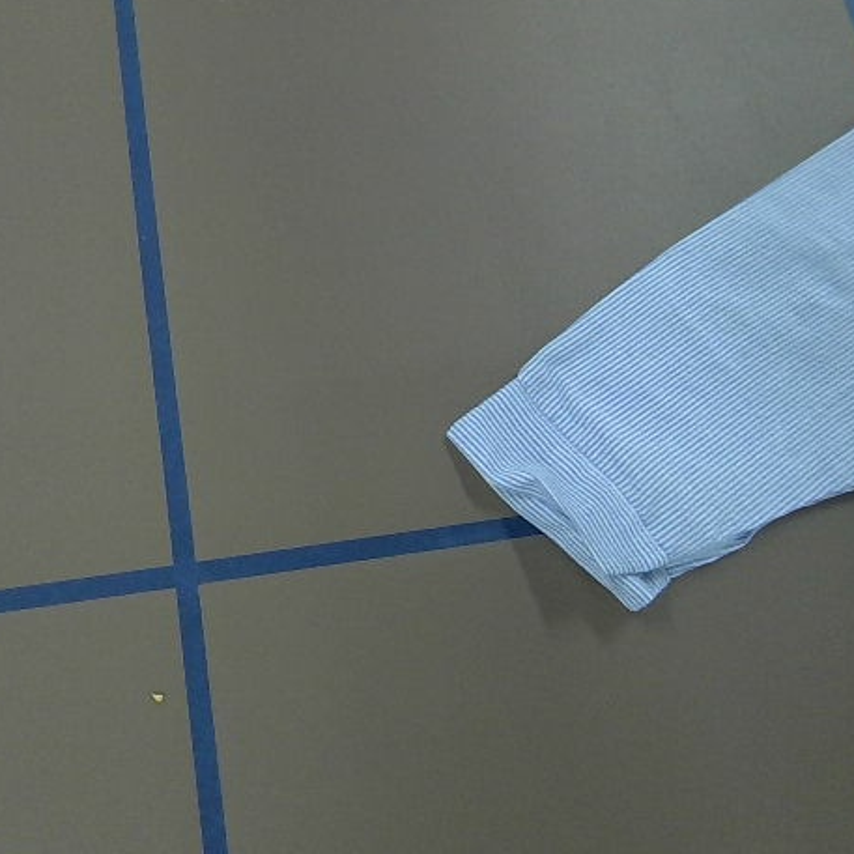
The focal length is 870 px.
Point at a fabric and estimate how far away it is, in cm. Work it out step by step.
Position in the image: (722, 397)
Edge pixels: (665, 253), (824, 498)
Apparent span = √((824 − 665)² + (498 − 253)²) = 292 px
Physical span ≈ 13.7 cm
Depth = focal length × physical span / apparent span = 870 × 13.7 / 292 = 40.8 cm
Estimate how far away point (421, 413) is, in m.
0.41
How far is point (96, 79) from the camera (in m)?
0.44
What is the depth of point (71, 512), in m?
0.39
